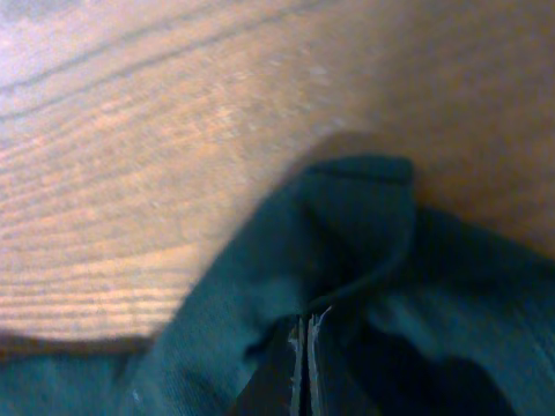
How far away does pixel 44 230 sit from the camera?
0.597ft

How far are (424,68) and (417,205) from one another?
0.04 m

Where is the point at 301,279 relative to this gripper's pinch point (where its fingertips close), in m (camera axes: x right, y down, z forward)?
(-0.001, -0.015, 0.008)

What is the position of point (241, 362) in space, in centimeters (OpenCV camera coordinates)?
(-1.0, 4.5, 11.1)

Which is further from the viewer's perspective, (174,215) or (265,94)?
(174,215)

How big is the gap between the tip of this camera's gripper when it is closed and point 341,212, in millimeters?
36

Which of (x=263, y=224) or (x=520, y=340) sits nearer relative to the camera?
(x=520, y=340)

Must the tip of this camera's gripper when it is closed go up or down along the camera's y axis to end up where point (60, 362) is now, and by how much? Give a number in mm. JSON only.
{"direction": "down", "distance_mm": 39}

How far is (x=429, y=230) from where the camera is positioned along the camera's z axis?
0.317 feet

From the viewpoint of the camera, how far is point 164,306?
156 mm

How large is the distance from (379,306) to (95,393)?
0.220ft

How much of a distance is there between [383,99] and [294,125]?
2.9 centimetres

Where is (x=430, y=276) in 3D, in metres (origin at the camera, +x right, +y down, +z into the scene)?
(0.040, 0.018, 0.096)

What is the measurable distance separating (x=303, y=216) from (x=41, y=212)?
0.451 feet

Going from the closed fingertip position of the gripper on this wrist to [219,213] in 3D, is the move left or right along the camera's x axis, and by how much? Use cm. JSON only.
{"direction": "left", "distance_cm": 2.8}

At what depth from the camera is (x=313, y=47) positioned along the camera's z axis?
0.366ft

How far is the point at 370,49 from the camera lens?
10.4 cm

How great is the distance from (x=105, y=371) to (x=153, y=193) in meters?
0.09

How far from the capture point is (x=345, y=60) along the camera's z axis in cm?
10.8

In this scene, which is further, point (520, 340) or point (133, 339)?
point (133, 339)

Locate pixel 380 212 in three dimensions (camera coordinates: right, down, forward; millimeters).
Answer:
(28, 1, 99)

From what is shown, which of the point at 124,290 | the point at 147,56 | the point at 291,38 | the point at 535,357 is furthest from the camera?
the point at 124,290

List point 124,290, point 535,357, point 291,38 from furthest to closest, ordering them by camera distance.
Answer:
point 124,290 → point 291,38 → point 535,357

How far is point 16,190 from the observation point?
0.19 metres

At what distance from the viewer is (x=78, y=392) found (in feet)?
0.57

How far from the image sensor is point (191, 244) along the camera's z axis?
144mm

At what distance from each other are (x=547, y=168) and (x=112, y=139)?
0.15m
